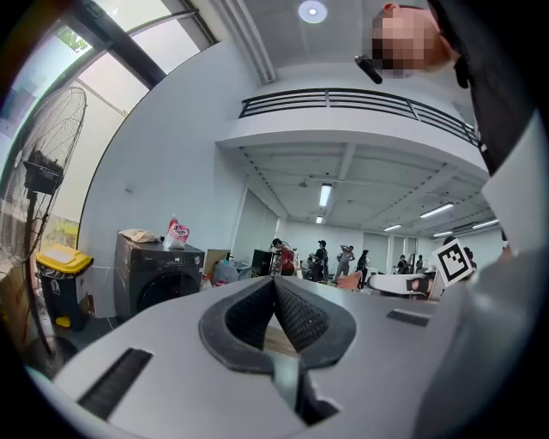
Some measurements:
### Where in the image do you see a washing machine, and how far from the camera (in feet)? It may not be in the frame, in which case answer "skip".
x=159, y=278, 2 feet

